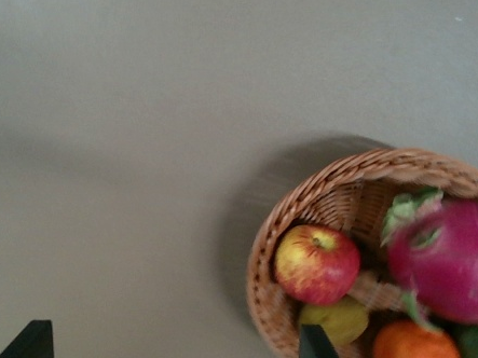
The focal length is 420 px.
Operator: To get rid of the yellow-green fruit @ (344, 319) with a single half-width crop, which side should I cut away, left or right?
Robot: right
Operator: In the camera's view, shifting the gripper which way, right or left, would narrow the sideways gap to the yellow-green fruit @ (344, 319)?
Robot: right
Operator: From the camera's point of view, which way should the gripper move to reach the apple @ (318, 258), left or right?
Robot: right
